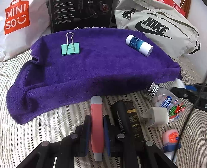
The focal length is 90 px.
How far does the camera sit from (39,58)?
0.14 metres

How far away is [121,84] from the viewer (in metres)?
0.14

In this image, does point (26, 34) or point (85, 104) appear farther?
point (26, 34)

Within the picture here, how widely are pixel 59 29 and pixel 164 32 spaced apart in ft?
1.20

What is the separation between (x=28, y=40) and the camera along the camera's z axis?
193 millimetres

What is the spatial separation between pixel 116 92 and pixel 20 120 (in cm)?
15.6

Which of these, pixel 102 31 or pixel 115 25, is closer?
pixel 102 31

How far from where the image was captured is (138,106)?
144 mm

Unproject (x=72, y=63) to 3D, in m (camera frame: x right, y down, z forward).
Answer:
(-0.063, -0.044, 0.182)

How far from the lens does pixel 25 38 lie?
18.1 centimetres

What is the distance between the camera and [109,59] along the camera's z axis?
0.20m

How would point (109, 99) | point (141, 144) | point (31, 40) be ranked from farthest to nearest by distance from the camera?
1. point (31, 40)
2. point (109, 99)
3. point (141, 144)

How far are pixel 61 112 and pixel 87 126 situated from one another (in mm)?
56

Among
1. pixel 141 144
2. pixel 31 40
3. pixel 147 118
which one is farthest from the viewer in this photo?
pixel 31 40

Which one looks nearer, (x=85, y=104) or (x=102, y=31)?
(x=85, y=104)

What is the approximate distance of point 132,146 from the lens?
5.9 cm

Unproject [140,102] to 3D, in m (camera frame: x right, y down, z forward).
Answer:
(0.063, 0.030, 0.149)

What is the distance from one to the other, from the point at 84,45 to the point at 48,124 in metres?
0.20

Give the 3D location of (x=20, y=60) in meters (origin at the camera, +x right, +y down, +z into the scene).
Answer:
(-0.239, -0.078, 0.190)

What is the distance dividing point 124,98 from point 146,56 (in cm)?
15.8

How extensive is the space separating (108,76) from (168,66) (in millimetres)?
194

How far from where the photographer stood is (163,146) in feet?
0.33

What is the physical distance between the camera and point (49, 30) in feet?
0.81
